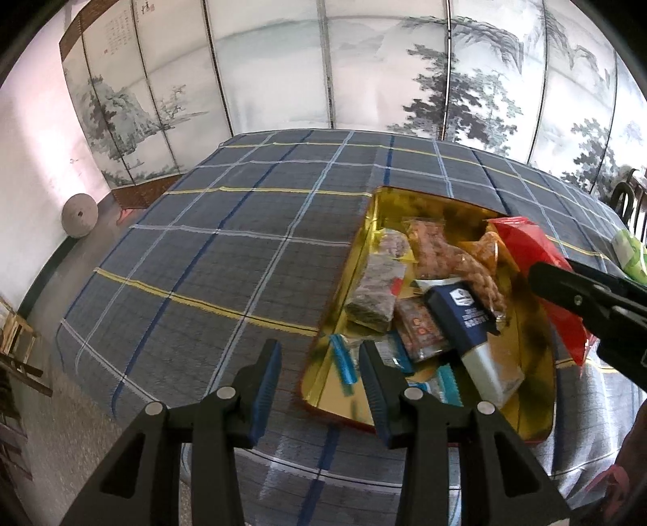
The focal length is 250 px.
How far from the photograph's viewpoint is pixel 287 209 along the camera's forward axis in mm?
325

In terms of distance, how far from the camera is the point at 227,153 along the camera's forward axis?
521mm

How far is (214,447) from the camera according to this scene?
1.97 inches

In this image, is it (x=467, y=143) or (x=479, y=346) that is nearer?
(x=479, y=346)

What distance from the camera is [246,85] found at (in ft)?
2.72

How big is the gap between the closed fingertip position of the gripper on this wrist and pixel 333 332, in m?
0.06

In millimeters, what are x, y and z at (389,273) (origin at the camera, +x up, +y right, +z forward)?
(5, 58, 201)

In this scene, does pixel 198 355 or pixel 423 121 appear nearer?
pixel 198 355

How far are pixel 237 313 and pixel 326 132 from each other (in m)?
0.52

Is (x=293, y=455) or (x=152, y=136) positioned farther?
(x=152, y=136)

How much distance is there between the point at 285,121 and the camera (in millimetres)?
971

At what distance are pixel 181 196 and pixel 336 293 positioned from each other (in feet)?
1.29

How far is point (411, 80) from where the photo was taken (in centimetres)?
68.7

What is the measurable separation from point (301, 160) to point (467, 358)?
16.67 inches

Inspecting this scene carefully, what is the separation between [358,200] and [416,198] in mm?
95

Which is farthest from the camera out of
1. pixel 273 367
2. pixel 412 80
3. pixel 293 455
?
pixel 412 80

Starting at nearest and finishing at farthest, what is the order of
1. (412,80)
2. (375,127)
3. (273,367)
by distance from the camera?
(273,367), (412,80), (375,127)

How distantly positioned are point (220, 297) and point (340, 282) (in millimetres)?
132

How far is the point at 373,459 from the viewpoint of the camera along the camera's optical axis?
0.14 metres

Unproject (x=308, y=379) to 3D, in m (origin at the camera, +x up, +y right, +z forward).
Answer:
(-0.060, -0.006, 0.141)

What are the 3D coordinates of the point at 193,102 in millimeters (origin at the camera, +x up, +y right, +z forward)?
(896, -634, 898)

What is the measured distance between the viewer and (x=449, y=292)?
17.8cm

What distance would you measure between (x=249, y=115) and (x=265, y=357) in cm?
121.5

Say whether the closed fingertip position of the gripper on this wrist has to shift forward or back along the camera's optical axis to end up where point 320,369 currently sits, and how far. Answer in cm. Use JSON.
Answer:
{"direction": "forward", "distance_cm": 3.9}

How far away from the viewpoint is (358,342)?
0.17 m

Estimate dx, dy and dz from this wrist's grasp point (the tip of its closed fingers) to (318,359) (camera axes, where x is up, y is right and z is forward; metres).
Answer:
(-0.019, 0.000, 0.030)

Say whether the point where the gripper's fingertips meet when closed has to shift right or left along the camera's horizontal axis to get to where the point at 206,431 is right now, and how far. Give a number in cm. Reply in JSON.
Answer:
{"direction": "left", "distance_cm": 3.1}
